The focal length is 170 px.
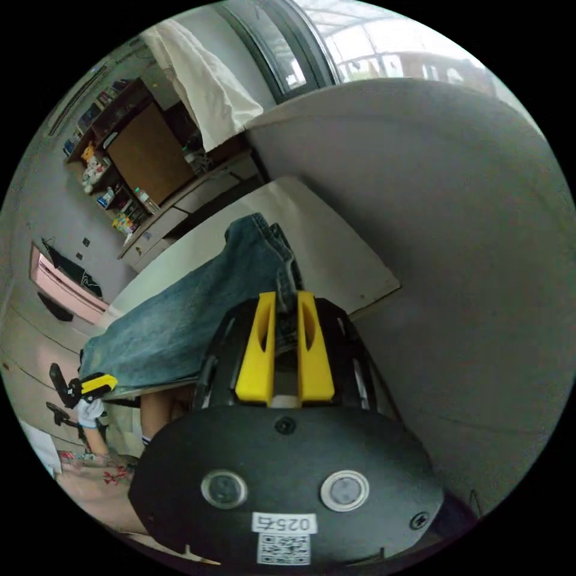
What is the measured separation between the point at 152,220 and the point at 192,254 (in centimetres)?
111.9

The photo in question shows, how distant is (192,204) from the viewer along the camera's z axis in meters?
1.041

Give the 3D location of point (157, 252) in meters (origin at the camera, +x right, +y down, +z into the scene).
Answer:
(-1.185, -0.382, 1.219)

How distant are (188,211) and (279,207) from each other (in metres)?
1.135

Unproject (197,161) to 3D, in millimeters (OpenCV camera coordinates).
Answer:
(-696, -1007, 931)

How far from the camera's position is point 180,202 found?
991 mm

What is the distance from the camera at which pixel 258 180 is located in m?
1.101

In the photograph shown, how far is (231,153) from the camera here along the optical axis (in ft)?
3.211

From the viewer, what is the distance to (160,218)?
1009 mm

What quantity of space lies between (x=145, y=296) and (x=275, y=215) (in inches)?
17.86

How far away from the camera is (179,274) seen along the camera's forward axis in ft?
1.255

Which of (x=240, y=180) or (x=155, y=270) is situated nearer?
(x=155, y=270)

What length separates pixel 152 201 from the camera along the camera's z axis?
995 mm

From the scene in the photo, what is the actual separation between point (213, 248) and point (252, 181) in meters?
1.046

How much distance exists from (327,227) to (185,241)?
43.3 cm

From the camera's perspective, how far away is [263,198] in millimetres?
400

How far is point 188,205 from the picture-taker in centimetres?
103.4

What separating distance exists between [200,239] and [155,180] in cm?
119.8

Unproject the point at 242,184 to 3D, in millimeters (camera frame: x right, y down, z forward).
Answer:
(-356, -835, 1096)
